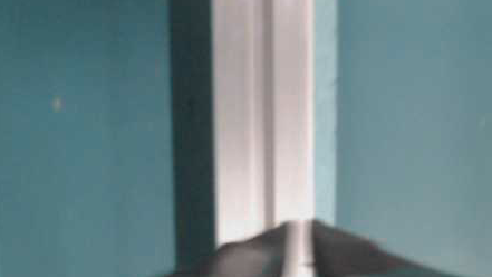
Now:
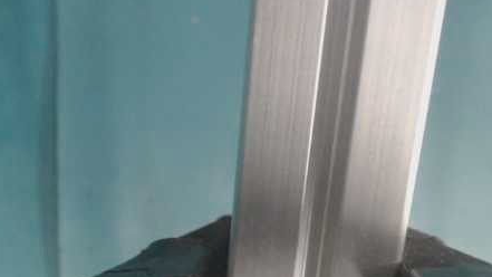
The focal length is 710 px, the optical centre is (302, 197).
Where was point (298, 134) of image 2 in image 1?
moved
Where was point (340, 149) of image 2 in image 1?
moved
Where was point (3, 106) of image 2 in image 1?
out of view
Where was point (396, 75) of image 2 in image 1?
moved
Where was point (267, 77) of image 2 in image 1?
moved
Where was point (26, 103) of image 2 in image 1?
out of view
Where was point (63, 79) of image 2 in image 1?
out of view
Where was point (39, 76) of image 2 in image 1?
out of view
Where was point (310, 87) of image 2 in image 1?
moved
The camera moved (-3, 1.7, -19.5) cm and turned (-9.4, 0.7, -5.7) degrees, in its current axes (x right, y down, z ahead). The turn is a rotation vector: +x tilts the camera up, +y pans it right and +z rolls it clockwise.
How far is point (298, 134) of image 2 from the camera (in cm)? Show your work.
Match in image 1: it moved, so can't triangulate
Depth by eye ~ 11.8 cm
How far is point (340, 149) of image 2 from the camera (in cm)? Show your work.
Match in image 1: it moved, so can't triangulate
Depth by eye ~ 11.8 cm
